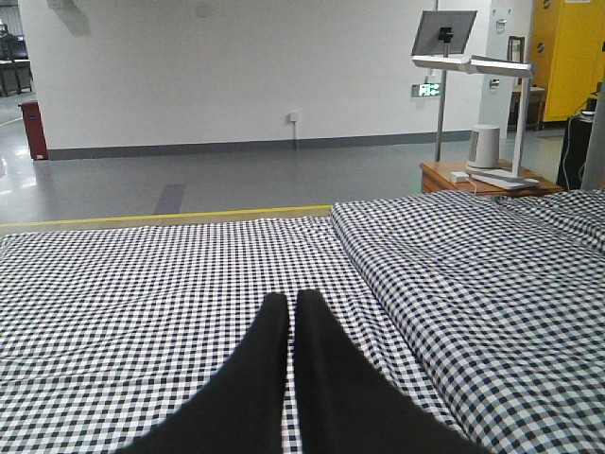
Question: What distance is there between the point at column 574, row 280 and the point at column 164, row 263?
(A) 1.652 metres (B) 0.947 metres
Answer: B

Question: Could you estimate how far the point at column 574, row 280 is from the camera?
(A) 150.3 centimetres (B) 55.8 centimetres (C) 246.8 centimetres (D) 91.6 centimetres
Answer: D

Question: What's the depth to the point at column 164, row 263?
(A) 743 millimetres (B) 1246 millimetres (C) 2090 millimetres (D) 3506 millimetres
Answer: B

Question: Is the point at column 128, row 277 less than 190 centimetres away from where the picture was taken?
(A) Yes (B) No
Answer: A

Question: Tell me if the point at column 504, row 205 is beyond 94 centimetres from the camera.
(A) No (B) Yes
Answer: B

